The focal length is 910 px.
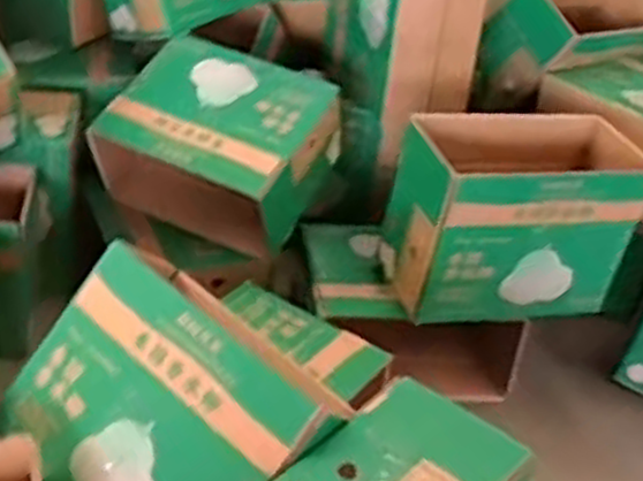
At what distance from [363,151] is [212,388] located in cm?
65.2

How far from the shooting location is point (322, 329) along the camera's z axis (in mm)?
1097

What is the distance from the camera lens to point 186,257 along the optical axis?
1216 mm

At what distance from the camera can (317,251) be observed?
124.3 centimetres

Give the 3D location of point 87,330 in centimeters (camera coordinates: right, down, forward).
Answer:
(-21.8, 8.4, 83.5)

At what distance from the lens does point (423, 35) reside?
1.231 meters

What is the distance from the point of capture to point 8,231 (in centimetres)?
104.3

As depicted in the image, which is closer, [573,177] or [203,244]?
[573,177]

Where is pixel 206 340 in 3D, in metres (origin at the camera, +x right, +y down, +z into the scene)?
(-0.101, 0.086, 0.791)

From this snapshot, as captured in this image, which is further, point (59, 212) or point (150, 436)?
point (59, 212)

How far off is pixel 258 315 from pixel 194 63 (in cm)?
36.4

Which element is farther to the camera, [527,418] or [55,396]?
[527,418]

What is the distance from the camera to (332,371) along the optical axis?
1.084 m

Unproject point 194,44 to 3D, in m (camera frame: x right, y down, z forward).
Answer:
(-0.177, -0.272, 1.240)

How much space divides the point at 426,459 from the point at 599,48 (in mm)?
996

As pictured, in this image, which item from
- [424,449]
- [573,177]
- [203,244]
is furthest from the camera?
[203,244]

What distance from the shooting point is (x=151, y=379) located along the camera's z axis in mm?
802

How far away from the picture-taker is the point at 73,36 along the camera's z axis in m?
1.330

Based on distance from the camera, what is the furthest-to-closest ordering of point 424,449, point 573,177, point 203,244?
1. point 203,244
2. point 573,177
3. point 424,449

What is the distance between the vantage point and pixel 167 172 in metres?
1.163

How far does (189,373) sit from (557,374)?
667 millimetres

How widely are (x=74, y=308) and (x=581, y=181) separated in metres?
0.604

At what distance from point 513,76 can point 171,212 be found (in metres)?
0.546
